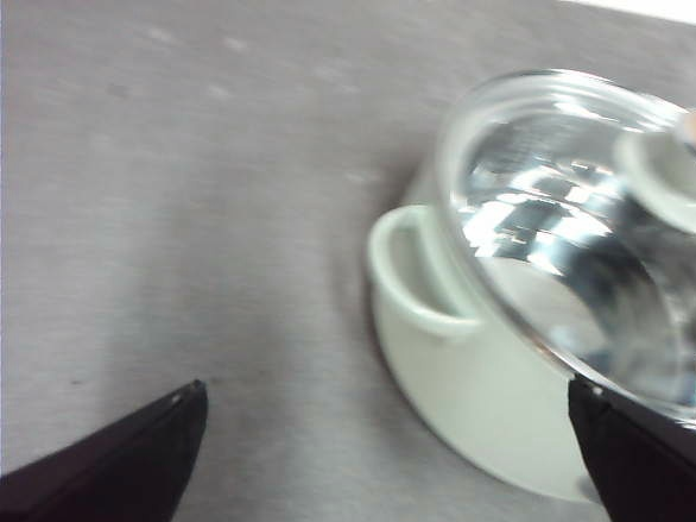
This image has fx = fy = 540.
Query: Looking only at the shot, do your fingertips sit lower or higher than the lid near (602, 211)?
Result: lower
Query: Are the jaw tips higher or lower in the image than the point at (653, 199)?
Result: lower
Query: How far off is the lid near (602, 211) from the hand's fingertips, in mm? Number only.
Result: 310
